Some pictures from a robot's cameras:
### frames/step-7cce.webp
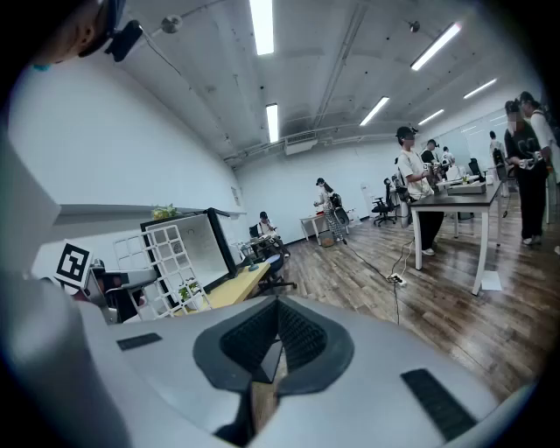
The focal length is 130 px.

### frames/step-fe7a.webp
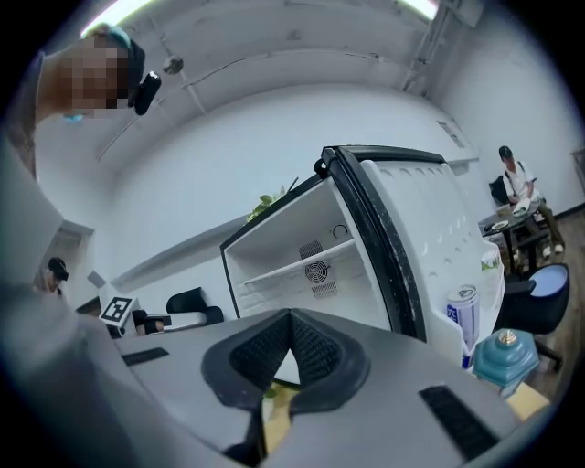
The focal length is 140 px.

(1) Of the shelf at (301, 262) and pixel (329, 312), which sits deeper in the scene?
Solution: pixel (329, 312)
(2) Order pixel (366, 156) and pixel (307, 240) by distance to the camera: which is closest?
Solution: pixel (366, 156)
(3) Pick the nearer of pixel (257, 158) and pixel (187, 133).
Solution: pixel (257, 158)
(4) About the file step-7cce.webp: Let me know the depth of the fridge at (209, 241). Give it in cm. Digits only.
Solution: 83
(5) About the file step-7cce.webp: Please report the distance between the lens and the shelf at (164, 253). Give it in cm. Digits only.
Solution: 65
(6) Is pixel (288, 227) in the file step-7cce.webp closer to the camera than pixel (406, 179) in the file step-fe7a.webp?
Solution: no
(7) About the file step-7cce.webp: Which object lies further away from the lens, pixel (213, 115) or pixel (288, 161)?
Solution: pixel (288, 161)
